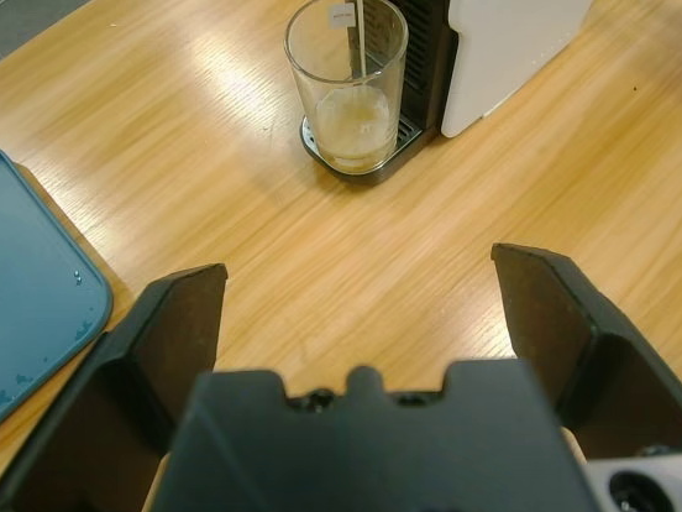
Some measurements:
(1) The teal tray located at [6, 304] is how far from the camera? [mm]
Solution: Roughly 297 millimetres
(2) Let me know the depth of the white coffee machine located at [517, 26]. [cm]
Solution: Roughly 25.6 centimetres
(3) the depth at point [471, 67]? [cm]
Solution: Roughly 25.5 centimetres
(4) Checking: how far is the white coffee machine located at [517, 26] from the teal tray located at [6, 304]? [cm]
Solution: Roughly 43.1 centimetres
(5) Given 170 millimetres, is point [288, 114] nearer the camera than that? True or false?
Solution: False
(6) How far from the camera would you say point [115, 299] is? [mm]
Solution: Roughly 291 millimetres
